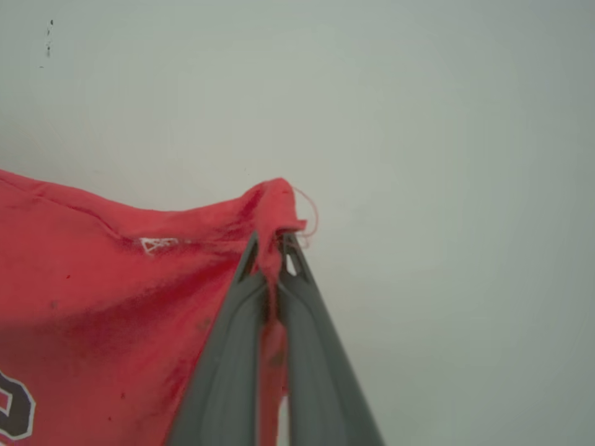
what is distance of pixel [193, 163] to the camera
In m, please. 0.354 m
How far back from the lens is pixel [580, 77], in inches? 11.8 in
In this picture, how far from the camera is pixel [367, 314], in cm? 34.4 cm
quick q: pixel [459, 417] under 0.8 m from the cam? yep
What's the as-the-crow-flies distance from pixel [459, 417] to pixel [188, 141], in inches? 17.3 in
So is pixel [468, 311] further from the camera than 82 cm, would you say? nope
